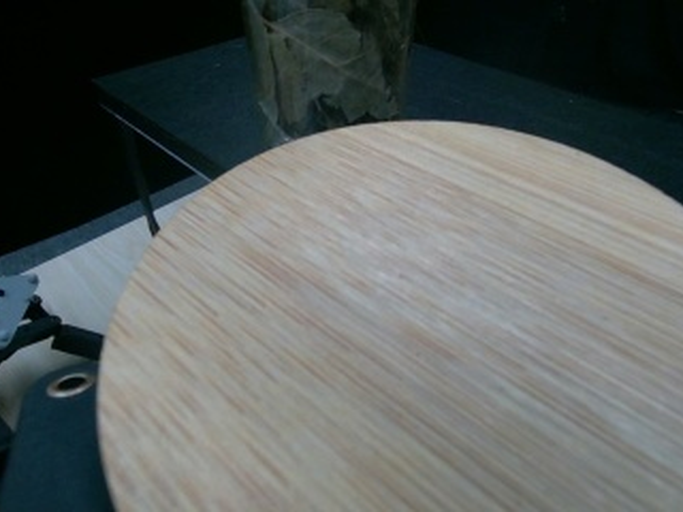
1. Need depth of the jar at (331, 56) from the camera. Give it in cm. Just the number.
16.3
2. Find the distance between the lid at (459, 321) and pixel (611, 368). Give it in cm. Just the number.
1.9
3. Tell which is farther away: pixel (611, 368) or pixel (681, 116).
pixel (681, 116)
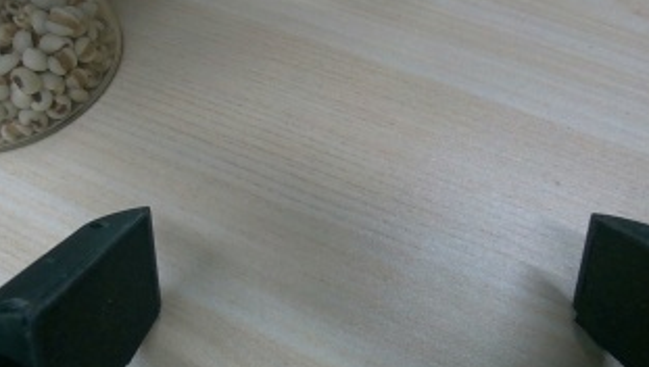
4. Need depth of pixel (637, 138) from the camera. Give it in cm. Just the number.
11.9
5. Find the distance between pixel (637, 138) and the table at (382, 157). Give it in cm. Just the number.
6.8
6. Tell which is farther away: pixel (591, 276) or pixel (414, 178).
pixel (414, 178)
